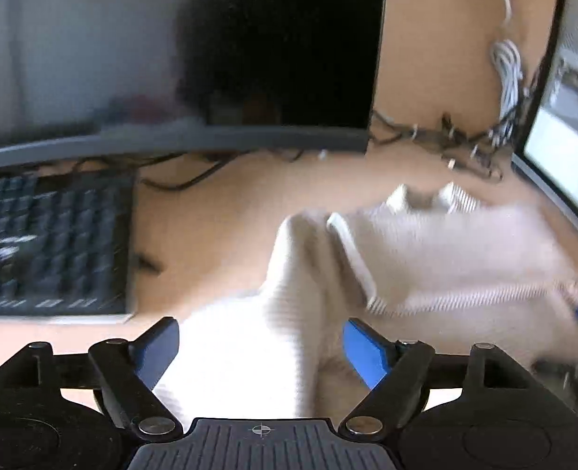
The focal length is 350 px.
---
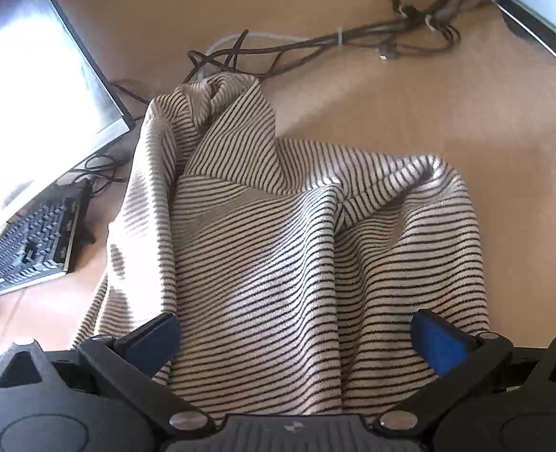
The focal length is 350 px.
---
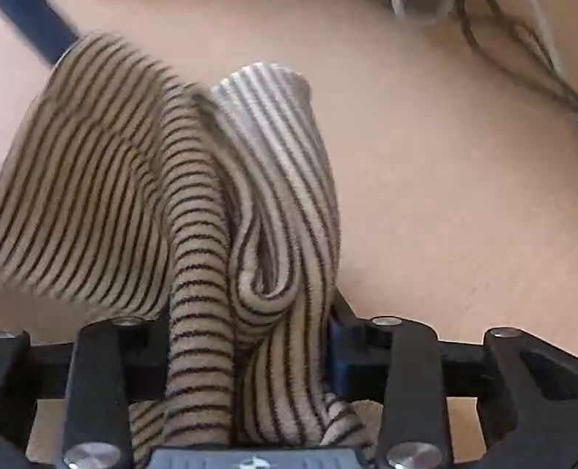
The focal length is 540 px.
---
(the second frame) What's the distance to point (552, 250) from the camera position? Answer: 5.6 in
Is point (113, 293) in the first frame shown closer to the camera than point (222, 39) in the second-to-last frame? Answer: Yes
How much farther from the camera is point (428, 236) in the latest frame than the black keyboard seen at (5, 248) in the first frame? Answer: 4.7 in
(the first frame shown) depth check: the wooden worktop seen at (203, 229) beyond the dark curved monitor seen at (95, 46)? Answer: Yes
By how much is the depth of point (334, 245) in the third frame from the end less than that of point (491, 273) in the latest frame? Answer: 2.3 in
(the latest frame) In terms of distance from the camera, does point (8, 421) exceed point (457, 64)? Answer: No
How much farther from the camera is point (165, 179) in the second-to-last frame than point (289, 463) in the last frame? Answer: 8.0 in
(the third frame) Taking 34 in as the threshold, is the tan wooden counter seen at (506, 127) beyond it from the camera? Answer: No
